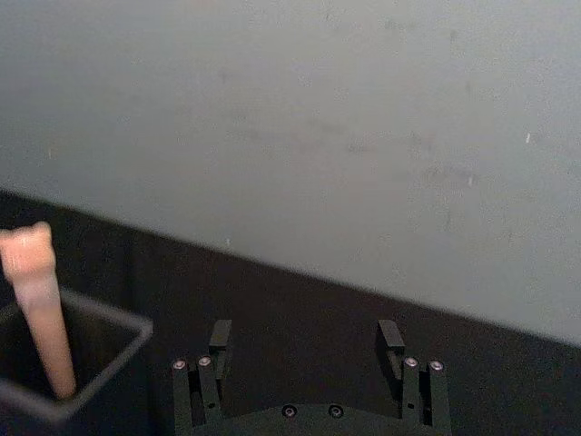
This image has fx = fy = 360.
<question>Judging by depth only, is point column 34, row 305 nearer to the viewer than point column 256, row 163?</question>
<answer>Yes.</answer>
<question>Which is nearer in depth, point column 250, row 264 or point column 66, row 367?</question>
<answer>Point column 66, row 367.</answer>
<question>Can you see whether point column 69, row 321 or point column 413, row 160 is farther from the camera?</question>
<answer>Point column 413, row 160.</answer>
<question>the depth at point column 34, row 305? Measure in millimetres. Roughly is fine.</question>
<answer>154 mm.</answer>
